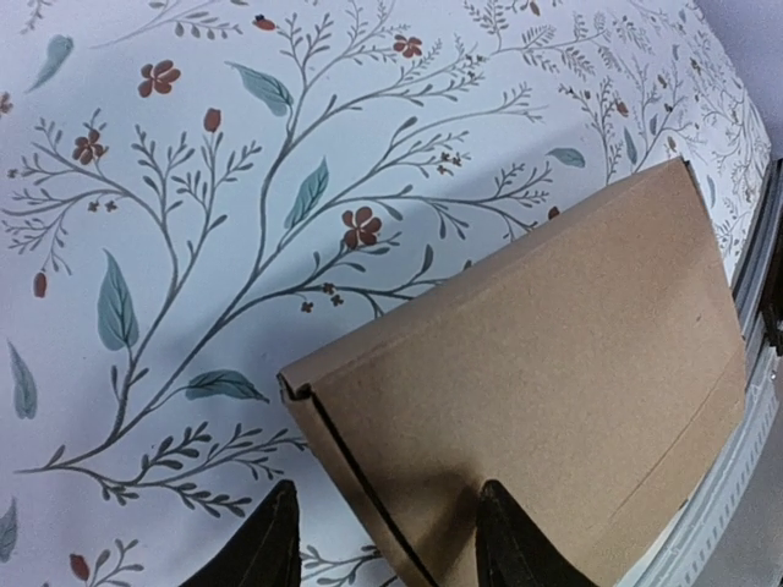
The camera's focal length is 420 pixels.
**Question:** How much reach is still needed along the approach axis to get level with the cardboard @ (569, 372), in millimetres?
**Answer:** 26 mm

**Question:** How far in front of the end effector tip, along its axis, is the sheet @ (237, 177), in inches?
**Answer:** 3 in

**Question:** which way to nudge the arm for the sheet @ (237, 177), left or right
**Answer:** left

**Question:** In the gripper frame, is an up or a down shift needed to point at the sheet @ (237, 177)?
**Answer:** up

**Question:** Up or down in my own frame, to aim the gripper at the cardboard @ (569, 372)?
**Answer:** up

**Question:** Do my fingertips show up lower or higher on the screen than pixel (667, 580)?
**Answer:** higher

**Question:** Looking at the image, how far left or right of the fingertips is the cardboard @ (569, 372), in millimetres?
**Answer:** right by 50 mm

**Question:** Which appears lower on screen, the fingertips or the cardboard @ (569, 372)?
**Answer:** the fingertips

